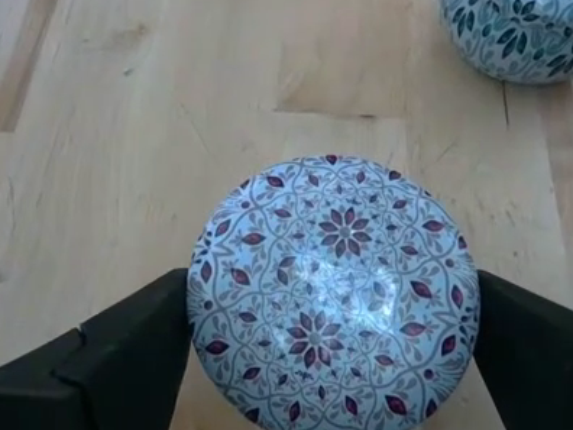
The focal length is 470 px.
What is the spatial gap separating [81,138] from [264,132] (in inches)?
2.42

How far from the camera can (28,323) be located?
0.14m

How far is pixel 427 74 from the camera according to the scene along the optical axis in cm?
16.5

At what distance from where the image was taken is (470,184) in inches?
5.94

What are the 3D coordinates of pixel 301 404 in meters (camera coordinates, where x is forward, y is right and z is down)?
(0.091, 0.003, 0.037)

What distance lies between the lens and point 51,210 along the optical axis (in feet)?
0.49

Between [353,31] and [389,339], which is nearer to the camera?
[389,339]

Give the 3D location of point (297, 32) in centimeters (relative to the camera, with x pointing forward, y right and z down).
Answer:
(17.1, 0.4, -6.7)

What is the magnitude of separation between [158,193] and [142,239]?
1.6 cm

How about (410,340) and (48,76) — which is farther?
(48,76)

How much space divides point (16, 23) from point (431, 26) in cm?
15.5

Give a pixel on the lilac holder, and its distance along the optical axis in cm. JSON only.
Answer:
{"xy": [330, 298], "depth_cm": 9.5}

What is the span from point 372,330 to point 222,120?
0.310 feet

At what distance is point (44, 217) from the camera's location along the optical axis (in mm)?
148

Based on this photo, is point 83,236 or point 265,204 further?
point 83,236

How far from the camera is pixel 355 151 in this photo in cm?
15.5

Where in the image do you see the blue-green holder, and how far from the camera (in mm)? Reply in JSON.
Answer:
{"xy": [552, 2], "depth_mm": 126}

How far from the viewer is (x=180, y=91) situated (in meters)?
0.16

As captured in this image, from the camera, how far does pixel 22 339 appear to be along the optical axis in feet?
0.44
